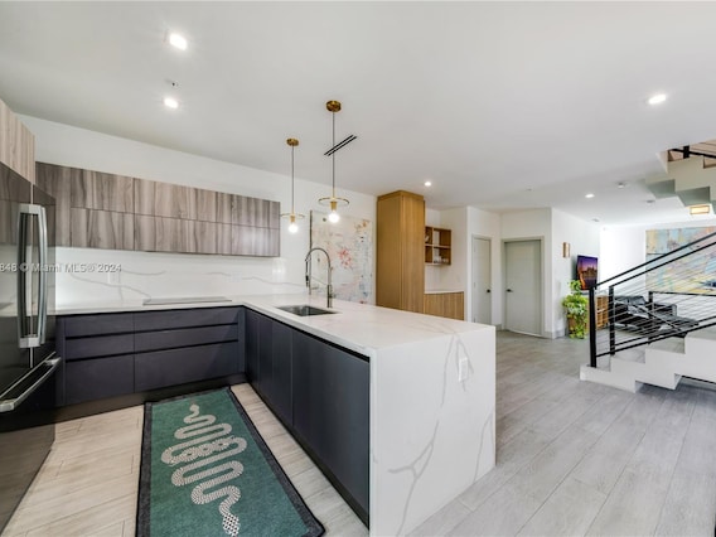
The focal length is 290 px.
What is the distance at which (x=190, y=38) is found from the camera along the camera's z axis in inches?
66.7

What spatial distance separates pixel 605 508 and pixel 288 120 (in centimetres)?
340

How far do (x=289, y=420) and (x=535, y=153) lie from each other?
3595 millimetres

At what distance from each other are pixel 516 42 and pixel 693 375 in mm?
3424

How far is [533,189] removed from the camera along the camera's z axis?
4521 millimetres

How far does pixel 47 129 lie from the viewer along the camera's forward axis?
2.73 metres

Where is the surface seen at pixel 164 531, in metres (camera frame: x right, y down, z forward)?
(-0.91, 1.25, 1.39)

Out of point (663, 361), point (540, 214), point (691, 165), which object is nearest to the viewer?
point (663, 361)

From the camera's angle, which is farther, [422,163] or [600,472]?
[422,163]

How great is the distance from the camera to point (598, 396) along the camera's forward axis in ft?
9.45

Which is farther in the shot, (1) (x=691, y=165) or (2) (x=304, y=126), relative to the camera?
(1) (x=691, y=165)

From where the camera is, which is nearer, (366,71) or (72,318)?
(366,71)

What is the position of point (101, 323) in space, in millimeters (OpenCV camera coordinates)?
(-2158, 467, 2485)

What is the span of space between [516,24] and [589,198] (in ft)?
15.4

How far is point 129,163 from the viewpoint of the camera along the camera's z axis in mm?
3100

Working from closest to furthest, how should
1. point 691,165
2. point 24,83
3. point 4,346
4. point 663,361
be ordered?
1. point 4,346
2. point 24,83
3. point 663,361
4. point 691,165

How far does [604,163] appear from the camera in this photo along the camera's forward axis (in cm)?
341

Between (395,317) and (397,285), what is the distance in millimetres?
2490

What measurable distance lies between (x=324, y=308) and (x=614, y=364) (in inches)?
127

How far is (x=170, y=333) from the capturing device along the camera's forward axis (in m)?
2.76

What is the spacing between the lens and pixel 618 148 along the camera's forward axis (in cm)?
299

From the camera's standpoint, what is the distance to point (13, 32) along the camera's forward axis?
1689 millimetres

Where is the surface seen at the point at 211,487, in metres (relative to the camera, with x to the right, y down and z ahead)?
(-0.83, 1.24, 1.65)
